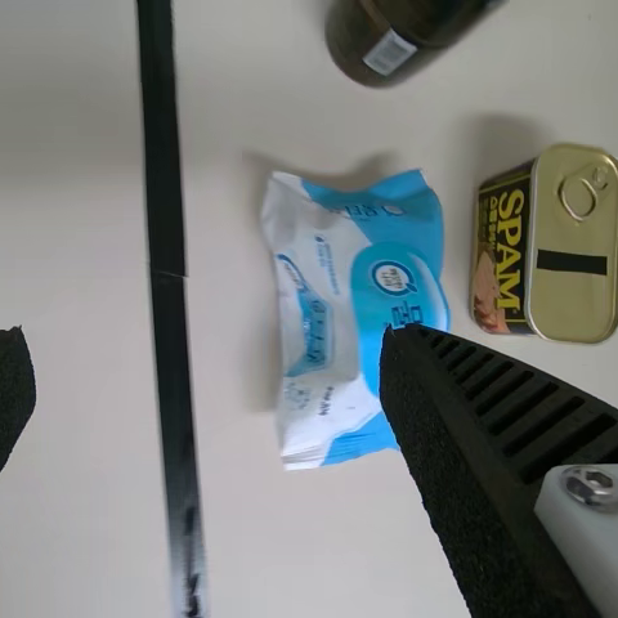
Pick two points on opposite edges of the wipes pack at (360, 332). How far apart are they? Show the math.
Actual size ≈ 13.2 cm
Edges: (349, 191), (371, 453)
Size in the image = √((371 - 349)² + (453 - 191)²) = 263 px
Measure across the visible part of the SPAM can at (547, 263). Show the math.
Actual size ≈ 9.8 cm
Edges: (543, 337), (554, 146)
Size in the image = √((554 - 543)² + (337 - 146)²) = 191 px
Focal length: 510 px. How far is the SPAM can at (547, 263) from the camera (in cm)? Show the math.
Depth = focal length · actual size / size in the image = 510 · 9.8 / 191 = 26.2 cm
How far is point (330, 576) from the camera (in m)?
0.277
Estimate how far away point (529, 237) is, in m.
0.254
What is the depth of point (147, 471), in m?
0.261
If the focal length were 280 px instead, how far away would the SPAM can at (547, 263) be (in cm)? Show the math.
Depth = focal length · actual size / size in the image = 280 · 9.8 / 191 = 14.4 cm
